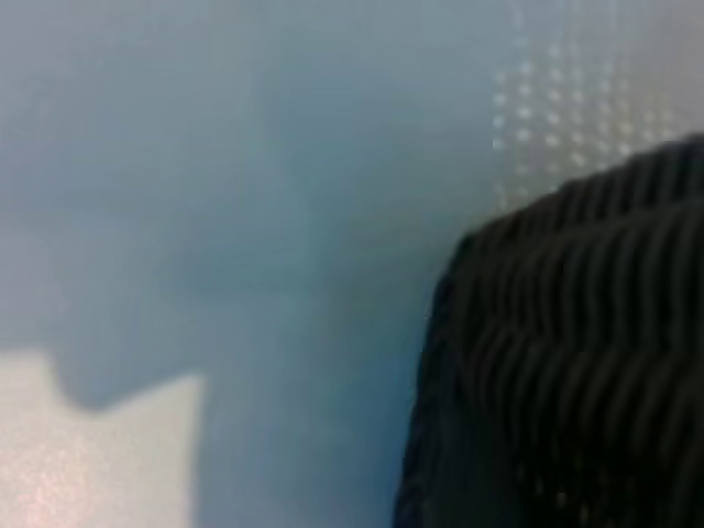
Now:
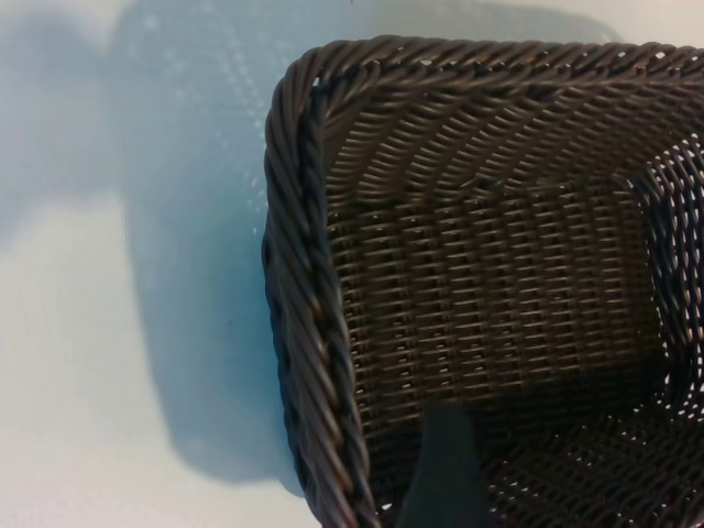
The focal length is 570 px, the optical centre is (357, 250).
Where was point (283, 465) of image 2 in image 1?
out of view
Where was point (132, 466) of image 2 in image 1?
out of view
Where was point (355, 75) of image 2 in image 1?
moved
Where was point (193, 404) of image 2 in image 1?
out of view
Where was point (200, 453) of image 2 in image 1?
out of view
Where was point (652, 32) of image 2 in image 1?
out of view
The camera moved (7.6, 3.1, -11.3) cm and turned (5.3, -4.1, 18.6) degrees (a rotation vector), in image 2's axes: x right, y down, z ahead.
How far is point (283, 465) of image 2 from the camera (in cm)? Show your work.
In image 1: out of view, so can't triangulate
Depth ≈ 19.0 cm
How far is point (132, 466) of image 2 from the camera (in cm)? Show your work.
In image 1: out of view, so can't triangulate
Depth ≈ 16.6 cm
